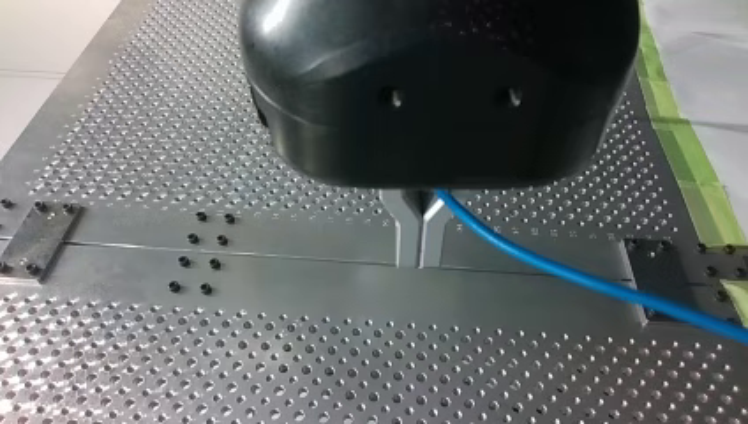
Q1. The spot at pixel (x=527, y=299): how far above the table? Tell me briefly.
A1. It's 0 mm up.

